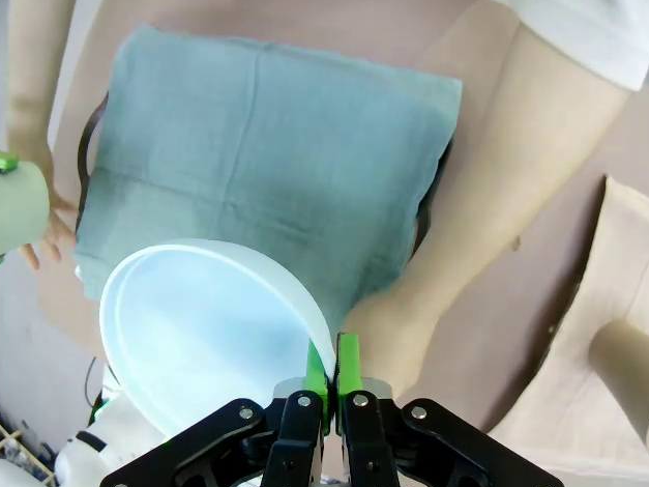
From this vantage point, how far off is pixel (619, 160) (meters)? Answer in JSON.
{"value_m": 0.306}

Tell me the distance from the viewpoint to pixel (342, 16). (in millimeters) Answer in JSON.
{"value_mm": 342}

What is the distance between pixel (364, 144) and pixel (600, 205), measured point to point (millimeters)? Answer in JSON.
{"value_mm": 260}

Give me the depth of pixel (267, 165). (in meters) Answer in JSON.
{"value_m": 0.376}

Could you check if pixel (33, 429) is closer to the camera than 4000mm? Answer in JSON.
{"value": true}

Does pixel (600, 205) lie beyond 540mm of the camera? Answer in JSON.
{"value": false}

